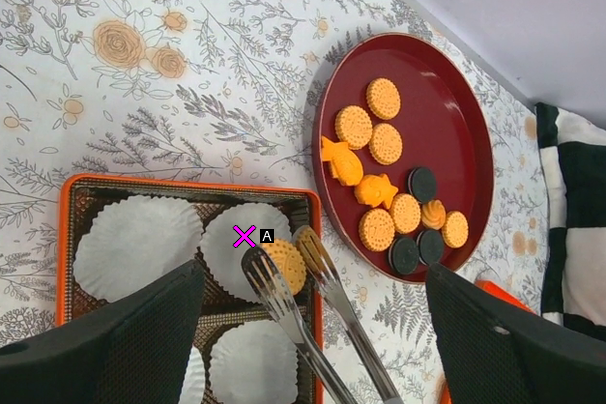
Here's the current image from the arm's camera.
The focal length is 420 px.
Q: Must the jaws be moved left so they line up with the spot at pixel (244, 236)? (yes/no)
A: Yes.
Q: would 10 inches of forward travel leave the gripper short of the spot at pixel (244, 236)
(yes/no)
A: No.
